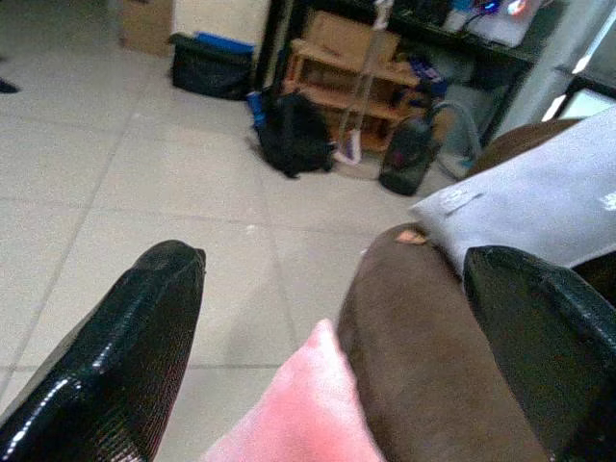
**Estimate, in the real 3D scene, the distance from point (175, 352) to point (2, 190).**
132.5 cm

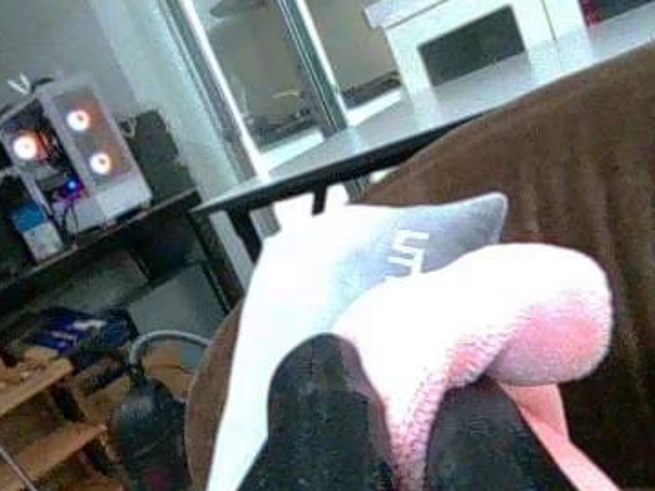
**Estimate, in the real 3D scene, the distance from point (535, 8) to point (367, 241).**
101.7 cm

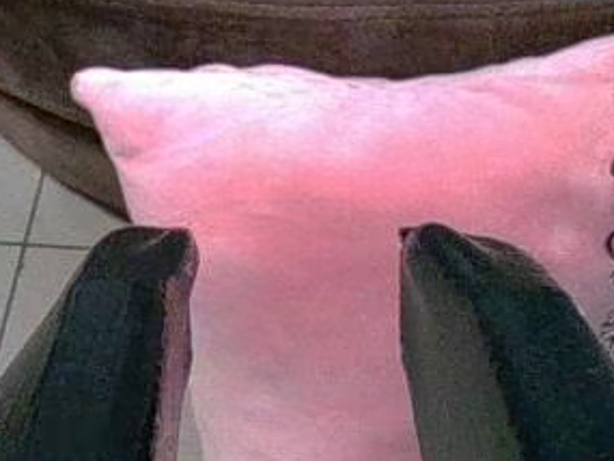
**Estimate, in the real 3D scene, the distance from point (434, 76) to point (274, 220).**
9.3 cm

